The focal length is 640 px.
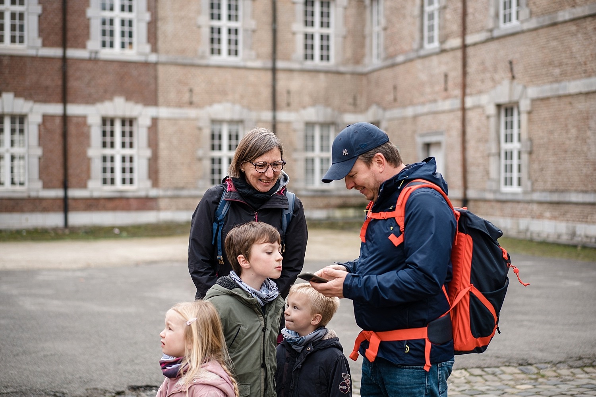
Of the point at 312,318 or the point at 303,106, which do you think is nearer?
the point at 312,318

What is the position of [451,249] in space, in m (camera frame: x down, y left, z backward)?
(0.22, -0.67, -2.79)

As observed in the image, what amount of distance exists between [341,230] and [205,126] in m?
6.00

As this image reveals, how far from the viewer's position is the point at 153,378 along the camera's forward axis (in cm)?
557

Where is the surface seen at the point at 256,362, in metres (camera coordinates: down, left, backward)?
(0.81, 0.21, -3.16)

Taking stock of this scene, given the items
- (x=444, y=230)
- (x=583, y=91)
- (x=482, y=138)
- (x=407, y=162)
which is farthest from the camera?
(x=407, y=162)

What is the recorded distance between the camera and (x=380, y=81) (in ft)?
74.8

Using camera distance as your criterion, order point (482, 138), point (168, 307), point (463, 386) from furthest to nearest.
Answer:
point (482, 138) → point (168, 307) → point (463, 386)

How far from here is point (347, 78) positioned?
2369 cm

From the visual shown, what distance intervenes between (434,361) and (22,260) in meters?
12.3

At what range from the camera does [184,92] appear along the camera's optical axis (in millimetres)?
21641

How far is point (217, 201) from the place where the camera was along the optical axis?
12.4 ft

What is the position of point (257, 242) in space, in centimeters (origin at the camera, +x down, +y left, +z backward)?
(23, 21, -330)

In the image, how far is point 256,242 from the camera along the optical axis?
3.30m

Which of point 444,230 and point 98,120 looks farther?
point 98,120

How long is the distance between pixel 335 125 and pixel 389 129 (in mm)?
2281

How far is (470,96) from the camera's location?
60.3 feet

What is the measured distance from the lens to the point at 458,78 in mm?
18828

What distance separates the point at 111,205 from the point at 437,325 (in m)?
19.2

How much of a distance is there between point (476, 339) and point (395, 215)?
660mm

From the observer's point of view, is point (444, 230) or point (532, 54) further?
point (532, 54)

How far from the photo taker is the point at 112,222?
20.8 meters

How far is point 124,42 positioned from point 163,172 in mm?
4463
